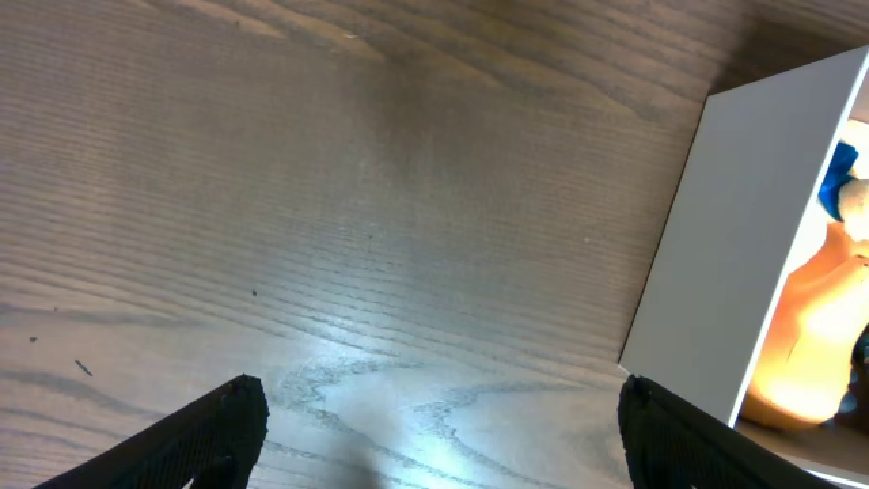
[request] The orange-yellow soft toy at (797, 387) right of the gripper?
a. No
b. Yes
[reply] b
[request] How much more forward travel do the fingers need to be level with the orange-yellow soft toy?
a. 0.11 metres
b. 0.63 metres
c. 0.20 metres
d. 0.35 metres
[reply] a
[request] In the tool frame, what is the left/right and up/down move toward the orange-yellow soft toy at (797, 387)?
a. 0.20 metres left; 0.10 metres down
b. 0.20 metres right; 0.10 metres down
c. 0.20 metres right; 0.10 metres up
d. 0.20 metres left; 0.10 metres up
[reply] b
